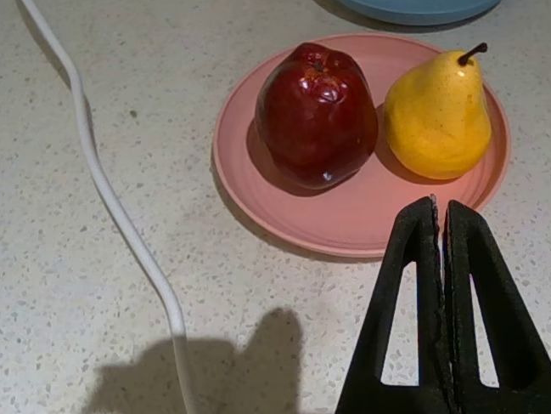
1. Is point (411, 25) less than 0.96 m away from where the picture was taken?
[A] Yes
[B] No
[A] Yes
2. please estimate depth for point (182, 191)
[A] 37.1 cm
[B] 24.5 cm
[A] 37.1 cm
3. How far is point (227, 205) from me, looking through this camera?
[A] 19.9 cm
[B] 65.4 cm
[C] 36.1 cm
[C] 36.1 cm
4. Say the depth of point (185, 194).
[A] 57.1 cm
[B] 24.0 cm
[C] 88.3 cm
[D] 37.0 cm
[D] 37.0 cm
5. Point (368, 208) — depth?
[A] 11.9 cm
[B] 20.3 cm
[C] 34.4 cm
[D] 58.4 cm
[C] 34.4 cm
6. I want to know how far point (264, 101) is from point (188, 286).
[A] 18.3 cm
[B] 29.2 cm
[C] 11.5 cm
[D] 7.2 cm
[C] 11.5 cm
